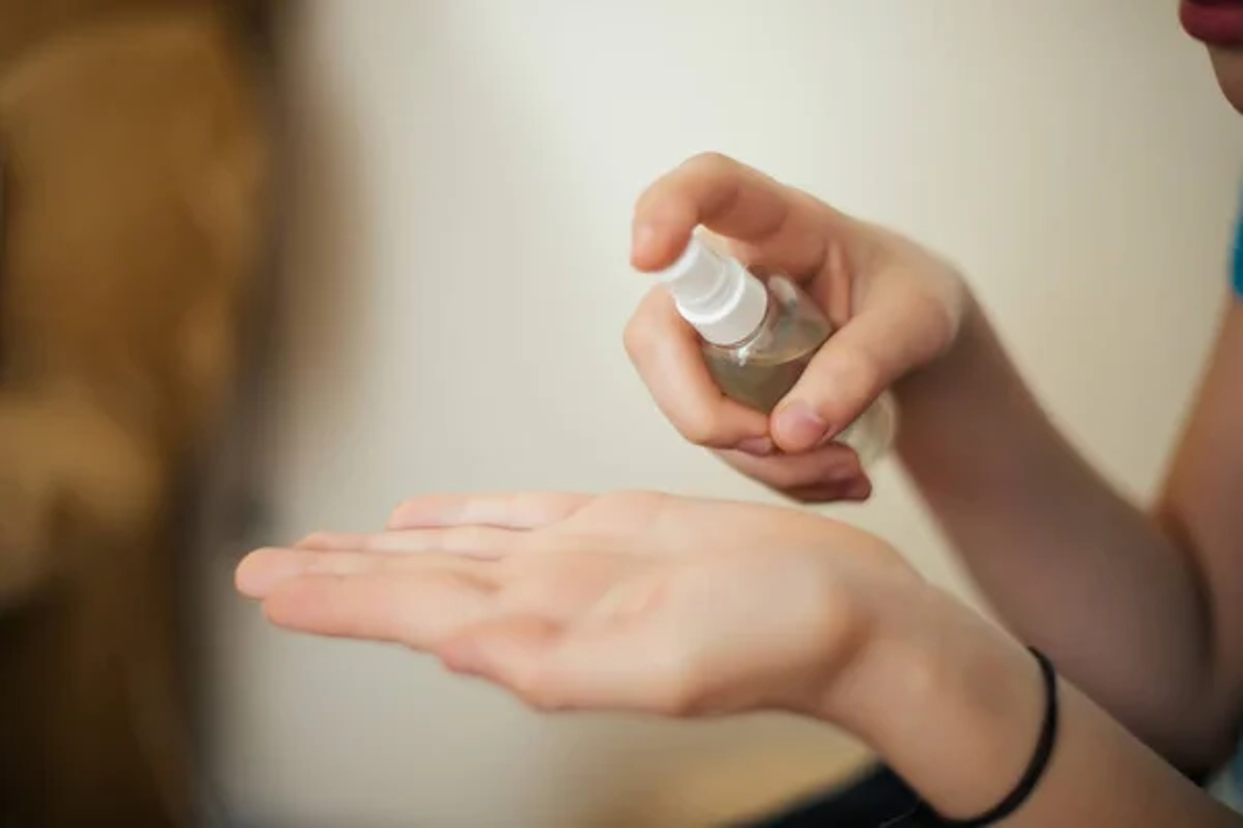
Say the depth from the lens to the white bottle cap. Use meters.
0.451

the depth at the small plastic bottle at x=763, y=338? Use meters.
0.468

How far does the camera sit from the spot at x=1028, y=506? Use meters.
0.570

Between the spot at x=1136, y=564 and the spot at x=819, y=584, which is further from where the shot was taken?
spot at x=1136, y=564

